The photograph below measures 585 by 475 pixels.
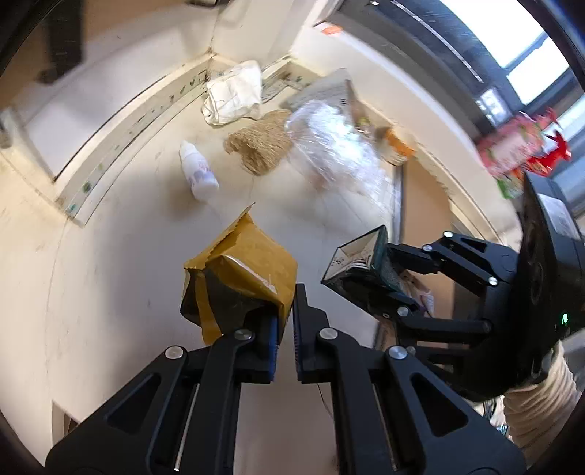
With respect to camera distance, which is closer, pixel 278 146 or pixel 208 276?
pixel 208 276

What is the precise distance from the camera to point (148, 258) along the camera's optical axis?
159 mm

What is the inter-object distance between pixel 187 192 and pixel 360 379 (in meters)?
0.20

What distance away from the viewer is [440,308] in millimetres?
276

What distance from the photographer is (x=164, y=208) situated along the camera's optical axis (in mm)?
179

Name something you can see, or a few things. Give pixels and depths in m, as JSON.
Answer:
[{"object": "yellow snack wrapper", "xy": [240, 278], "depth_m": 0.089}, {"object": "white tabletop", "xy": [128, 274], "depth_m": 0.148}, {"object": "small white bottle", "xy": [197, 172], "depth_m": 0.182}]

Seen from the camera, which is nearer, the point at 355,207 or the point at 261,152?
the point at 261,152

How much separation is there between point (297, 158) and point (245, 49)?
17.1 centimetres

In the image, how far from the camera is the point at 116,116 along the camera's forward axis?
156mm

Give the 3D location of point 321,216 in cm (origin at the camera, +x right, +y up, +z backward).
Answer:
(3.5, 1.3, -24.2)

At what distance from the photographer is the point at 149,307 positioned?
14.7cm

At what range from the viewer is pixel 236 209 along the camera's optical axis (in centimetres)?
20.7

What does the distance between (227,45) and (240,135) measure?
0.16m

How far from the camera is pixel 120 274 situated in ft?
0.47

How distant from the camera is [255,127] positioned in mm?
206

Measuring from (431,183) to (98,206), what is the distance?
527mm

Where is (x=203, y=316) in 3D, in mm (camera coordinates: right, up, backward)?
(-40, -41, -94)
